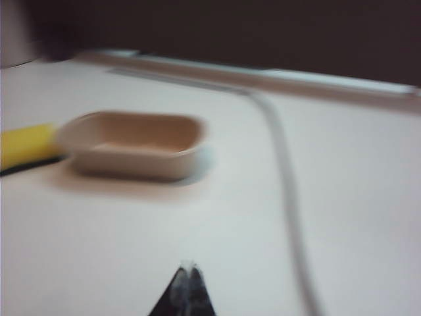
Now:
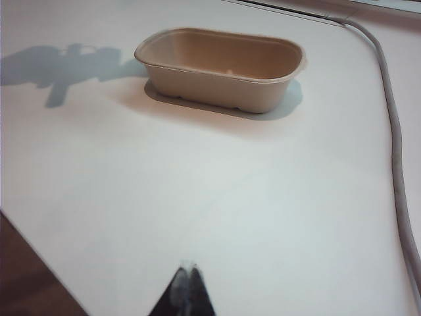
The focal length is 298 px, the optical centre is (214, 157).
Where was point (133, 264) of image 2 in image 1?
out of view
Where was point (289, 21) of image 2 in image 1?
[201, 95]
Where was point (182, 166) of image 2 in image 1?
[108, 239]
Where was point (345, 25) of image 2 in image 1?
[246, 95]
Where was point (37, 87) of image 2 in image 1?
out of view
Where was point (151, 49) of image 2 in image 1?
[74, 134]
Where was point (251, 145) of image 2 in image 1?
[171, 210]
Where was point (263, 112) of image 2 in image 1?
[180, 178]
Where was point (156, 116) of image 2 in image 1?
[82, 194]
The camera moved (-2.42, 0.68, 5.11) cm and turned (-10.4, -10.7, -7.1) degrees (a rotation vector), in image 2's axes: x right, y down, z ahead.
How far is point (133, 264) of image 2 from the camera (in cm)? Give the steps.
Same point in image 1: out of view, so can't triangulate
Depth by eye: about 20.4 cm
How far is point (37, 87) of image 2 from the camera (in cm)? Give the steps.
Same point in image 1: out of view, so can't triangulate
Depth by eye: about 38.5 cm
